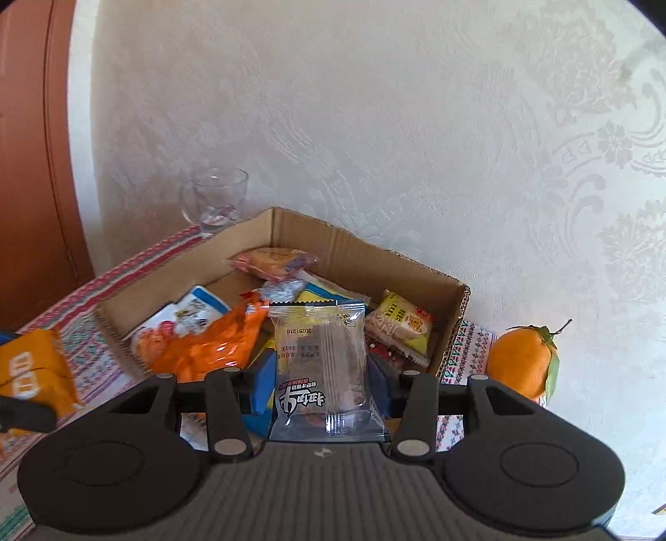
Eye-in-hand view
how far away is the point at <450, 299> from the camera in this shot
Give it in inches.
It's 12.2 inches away.
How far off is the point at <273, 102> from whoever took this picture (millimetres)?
355 millimetres.
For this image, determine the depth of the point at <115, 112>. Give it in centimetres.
Its depth is about 51.8 centimetres.
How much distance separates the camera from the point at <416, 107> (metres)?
I'd say 0.280 metres.
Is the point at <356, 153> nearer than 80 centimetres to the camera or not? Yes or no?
yes
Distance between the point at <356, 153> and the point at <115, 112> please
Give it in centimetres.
roughly 60.9 centimetres
